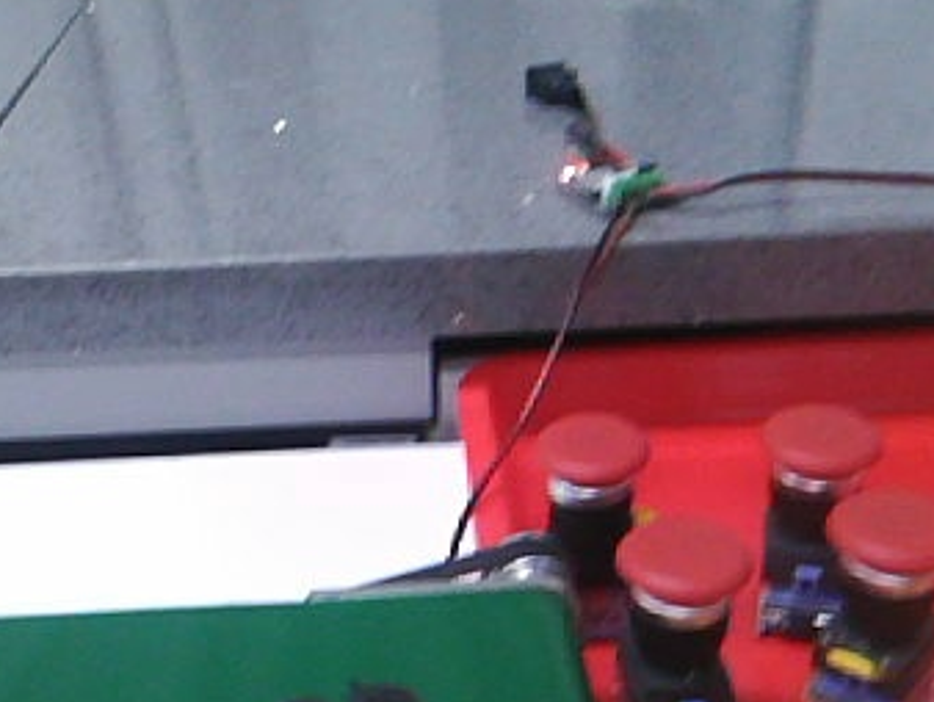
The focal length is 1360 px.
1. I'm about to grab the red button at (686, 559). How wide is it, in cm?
Probably around 3.7 cm.
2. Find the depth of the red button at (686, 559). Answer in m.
0.393 m, roughly.
